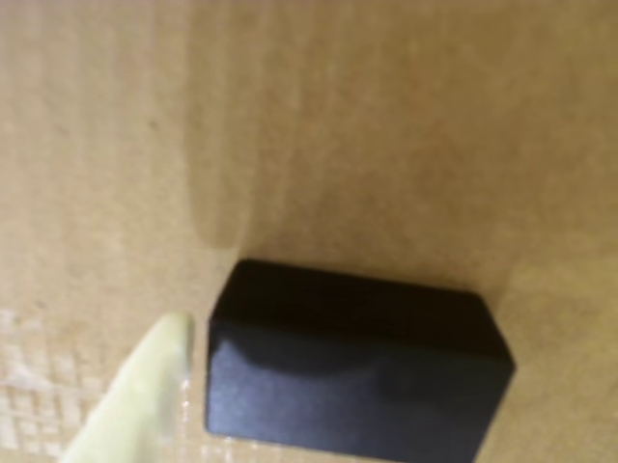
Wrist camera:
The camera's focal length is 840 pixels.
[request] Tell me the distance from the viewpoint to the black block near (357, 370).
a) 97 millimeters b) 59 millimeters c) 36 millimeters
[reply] a)
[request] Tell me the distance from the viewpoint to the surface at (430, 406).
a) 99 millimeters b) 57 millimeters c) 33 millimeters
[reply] a)
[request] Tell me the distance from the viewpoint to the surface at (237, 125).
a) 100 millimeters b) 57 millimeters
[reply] a)
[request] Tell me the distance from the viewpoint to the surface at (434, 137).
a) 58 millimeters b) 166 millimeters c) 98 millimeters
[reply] c)
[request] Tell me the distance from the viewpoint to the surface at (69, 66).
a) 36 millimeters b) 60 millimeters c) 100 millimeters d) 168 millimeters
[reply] c)
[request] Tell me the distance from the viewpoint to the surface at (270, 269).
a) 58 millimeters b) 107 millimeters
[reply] b)
